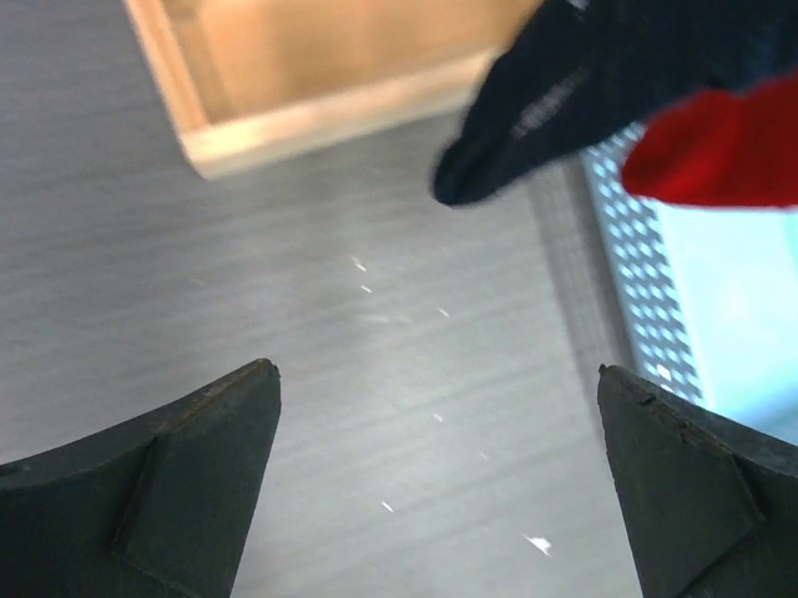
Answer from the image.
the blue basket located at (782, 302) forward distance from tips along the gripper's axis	8.0 inches
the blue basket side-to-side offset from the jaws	11.1 inches to the right
